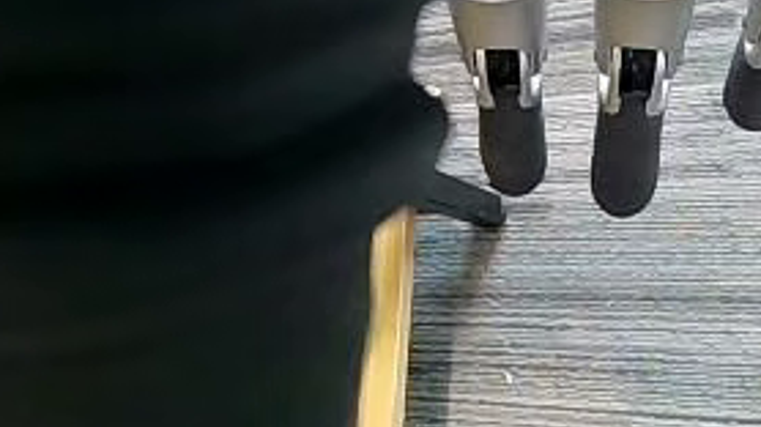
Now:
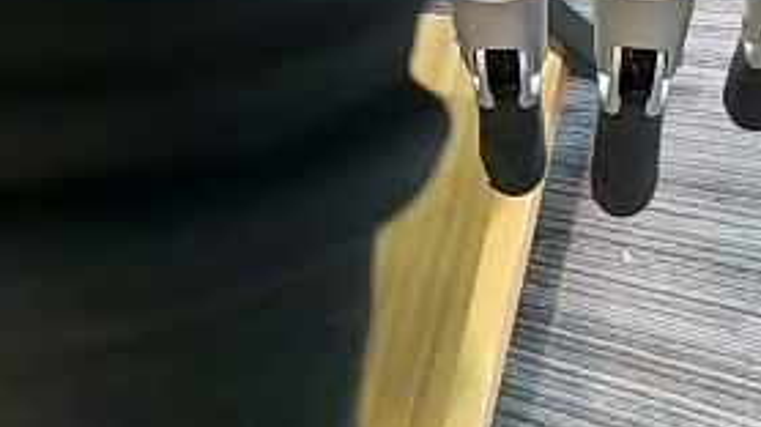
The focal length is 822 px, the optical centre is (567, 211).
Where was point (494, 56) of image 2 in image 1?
on the gripper
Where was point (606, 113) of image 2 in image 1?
on the gripper
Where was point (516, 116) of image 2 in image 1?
on the gripper
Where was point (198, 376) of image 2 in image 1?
on the gripper
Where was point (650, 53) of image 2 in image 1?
on the gripper
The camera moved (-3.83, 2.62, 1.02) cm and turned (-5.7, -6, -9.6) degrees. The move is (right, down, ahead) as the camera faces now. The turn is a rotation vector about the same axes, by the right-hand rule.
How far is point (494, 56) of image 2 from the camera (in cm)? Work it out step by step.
Match in image 1: it moves with the camera, so can't triangulate
Depth ≈ 13.5 cm
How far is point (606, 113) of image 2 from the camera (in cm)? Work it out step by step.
Match in image 1: it moves with the camera, so can't triangulate
Depth ≈ 16.7 cm
